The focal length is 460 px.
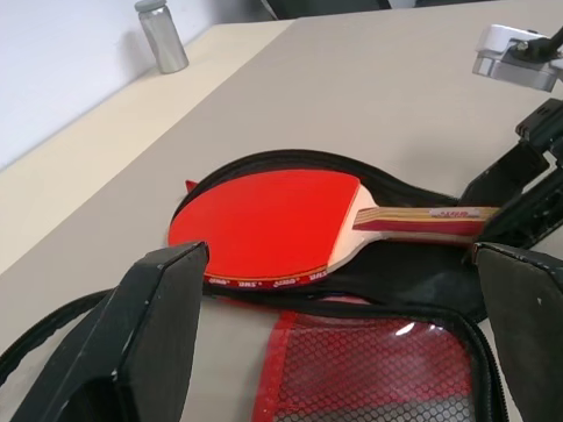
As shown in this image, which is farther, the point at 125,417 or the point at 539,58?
the point at 539,58

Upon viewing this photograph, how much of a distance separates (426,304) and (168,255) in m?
0.211

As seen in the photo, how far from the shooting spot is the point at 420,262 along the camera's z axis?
0.993 feet

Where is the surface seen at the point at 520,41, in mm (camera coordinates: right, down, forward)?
(130, -93, 244)

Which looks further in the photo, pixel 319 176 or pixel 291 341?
pixel 319 176

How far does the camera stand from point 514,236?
10.34 inches

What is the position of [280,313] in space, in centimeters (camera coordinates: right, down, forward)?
(0.0, 6.7, 30.2)

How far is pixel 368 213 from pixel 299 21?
0.644 m

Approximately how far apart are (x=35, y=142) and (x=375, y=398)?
704 millimetres

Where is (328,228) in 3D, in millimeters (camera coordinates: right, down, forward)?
(35, 12, 333)

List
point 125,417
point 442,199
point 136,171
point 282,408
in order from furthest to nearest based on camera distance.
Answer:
point 136,171 → point 442,199 → point 282,408 → point 125,417

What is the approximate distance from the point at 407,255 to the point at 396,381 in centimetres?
10.1

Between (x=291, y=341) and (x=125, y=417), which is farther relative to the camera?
(x=291, y=341)

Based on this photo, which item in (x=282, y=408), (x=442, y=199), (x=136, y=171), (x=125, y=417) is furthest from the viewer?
(x=136, y=171)

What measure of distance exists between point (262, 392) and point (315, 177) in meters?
0.190

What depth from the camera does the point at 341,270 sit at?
315 mm

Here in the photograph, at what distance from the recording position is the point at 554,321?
0.071 metres

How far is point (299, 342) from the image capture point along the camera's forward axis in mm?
270

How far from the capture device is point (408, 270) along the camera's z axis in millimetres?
300

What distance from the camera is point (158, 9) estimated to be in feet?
2.673

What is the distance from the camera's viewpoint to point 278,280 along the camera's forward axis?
1.009 ft

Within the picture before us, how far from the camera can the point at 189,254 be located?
9.4 cm

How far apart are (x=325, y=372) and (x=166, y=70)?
0.736 metres
